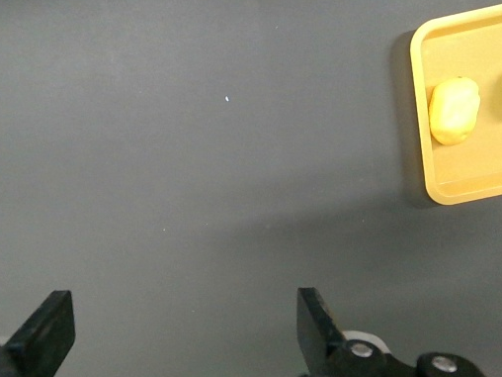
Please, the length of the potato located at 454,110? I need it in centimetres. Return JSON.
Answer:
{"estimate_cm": 9}
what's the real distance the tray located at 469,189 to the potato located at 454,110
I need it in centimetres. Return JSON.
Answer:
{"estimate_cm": 13}
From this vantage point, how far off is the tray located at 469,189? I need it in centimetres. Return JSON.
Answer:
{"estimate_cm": 55}
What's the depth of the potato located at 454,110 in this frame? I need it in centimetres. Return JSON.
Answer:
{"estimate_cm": 50}
